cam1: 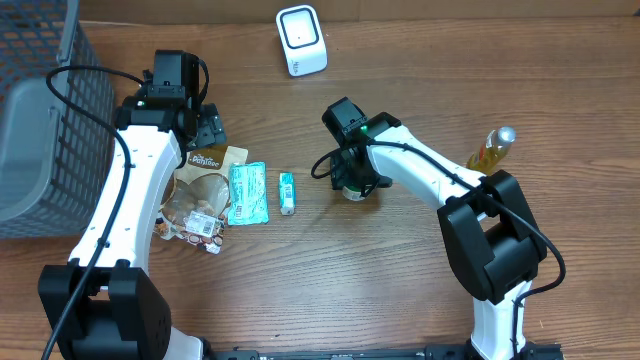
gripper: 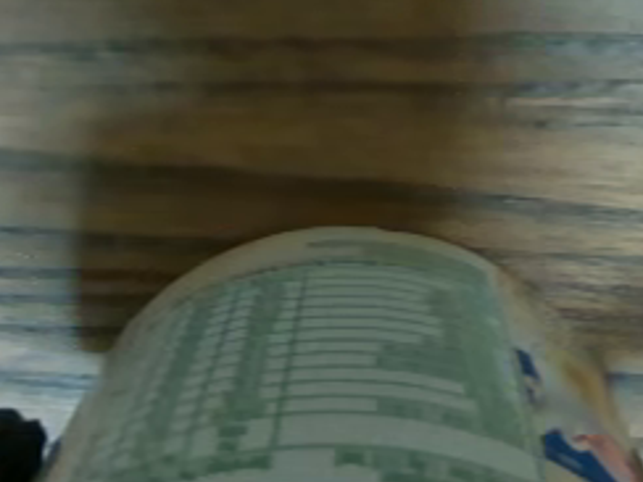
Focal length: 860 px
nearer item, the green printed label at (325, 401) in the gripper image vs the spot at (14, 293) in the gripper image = green printed label at (325, 401) in the gripper image
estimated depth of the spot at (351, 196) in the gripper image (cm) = 10.4
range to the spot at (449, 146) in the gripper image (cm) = 10.1
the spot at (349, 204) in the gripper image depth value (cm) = 10.4
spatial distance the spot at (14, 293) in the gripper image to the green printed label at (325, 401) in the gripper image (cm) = 5.6
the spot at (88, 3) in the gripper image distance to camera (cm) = 9.7
